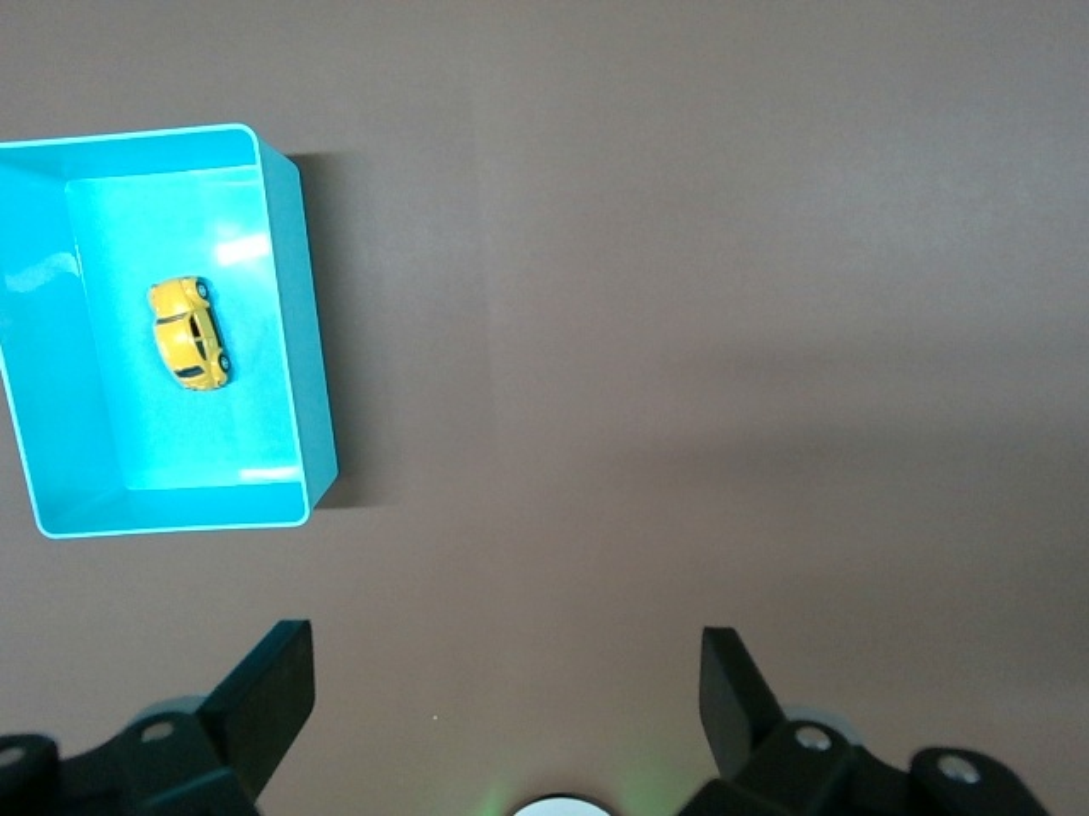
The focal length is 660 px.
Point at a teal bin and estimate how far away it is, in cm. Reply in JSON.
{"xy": [108, 216], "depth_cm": 60.6}
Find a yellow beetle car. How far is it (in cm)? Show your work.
Pixel: (188, 335)
Edges: (170, 279), (205, 390)
Size in pixels = √((205 − 170)² + (390 − 279)²) = 116 px
Physical size ≈ 10.4 cm
Depth = focal length × physical size / size in pixels = 660 × 10.4 / 116 = 59.2 cm
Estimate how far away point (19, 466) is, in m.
0.657
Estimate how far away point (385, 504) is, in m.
0.654
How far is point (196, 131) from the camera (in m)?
0.495
